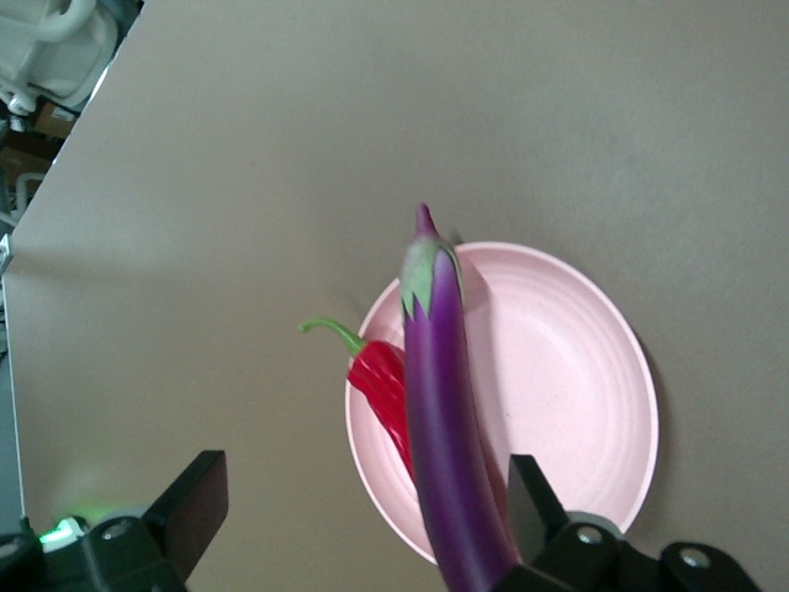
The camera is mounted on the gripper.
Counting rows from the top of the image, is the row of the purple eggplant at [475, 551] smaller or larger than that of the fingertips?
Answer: Larger.
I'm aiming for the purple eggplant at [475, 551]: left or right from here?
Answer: right
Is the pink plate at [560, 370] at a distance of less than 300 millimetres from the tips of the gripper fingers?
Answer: Yep.
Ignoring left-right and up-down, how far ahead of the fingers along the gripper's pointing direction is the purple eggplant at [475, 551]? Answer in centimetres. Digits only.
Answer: 6.9
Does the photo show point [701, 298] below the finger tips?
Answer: Nope.
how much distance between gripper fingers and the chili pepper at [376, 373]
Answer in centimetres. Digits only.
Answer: 14.6
